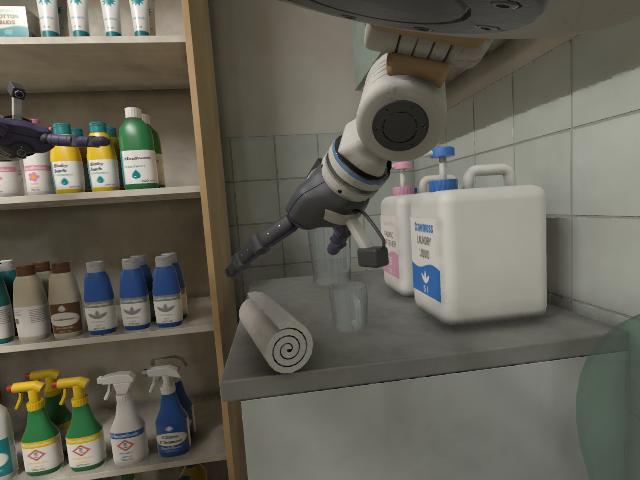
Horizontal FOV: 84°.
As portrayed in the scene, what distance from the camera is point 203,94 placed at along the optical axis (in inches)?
37.17

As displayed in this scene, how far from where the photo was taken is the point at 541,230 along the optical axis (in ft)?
1.925

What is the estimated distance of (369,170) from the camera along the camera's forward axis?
29.5 cm

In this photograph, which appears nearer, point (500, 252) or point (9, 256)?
point (500, 252)

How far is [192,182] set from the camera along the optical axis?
1.204 meters

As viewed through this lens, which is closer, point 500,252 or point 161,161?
point 500,252

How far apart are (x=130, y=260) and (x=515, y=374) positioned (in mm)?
873

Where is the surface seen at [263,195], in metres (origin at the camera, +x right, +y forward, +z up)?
(-0.197, 1.245, 0.155)

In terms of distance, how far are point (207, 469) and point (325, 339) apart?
3.480 ft

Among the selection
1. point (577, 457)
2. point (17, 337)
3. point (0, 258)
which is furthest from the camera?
point (0, 258)

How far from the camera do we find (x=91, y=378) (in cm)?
121.8

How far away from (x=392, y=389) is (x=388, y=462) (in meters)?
0.107

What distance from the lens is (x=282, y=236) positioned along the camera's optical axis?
1.205 ft

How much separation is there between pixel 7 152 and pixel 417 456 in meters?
0.812

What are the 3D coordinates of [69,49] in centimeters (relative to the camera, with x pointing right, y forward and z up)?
(-60.0, 85.6, 45.6)

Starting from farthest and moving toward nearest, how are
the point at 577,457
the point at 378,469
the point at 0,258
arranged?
the point at 0,258 → the point at 577,457 → the point at 378,469

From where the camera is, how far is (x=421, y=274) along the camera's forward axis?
664 mm

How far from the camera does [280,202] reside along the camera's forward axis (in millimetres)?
1254

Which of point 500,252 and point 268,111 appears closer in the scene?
point 500,252

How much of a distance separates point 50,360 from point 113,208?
55.3 centimetres

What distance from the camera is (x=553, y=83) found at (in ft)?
2.116

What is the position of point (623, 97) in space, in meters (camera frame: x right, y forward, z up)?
(0.442, 0.521, 0.208)

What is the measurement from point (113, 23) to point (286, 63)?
1.745 feet
